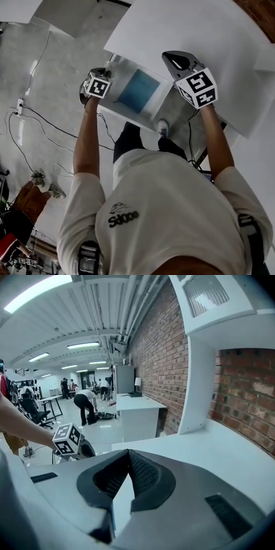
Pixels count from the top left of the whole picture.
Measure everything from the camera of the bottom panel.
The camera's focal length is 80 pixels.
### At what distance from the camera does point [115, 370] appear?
Around 196.8 cm.

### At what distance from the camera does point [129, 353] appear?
Around 251.8 cm.

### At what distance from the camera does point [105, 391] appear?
Around 383.4 cm.

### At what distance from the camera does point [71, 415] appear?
Around 226.7 cm.

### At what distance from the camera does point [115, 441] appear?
Around 144.2 cm.

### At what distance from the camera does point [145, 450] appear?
Around 34.8 cm.

